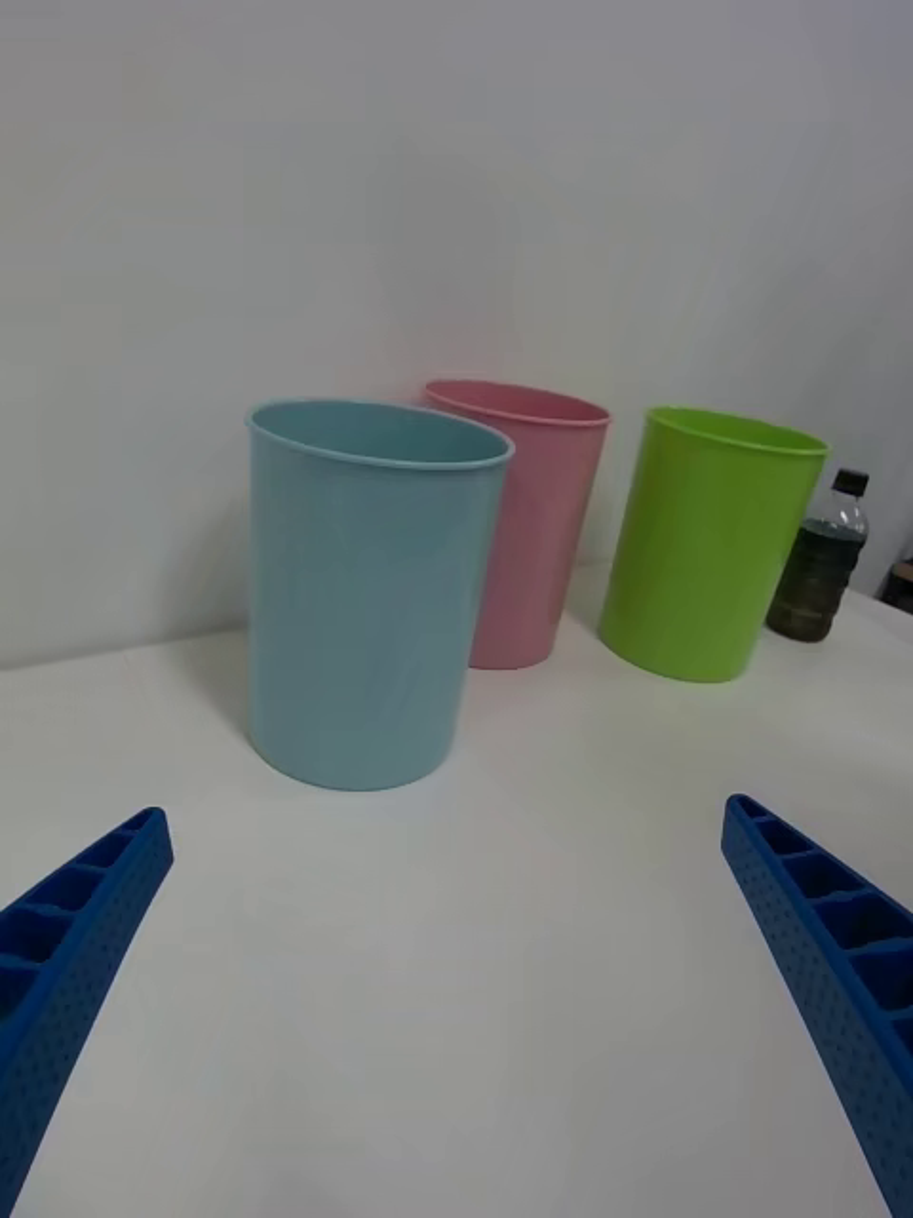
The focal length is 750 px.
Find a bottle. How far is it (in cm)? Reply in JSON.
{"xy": [826, 552], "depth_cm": 77.0}
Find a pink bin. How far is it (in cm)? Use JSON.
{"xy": [546, 491], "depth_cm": 54.4}
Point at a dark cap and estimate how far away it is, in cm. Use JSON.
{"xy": [856, 484], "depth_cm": 79.9}
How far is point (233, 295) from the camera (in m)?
0.499
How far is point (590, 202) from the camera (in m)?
0.641
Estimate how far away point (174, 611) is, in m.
0.574
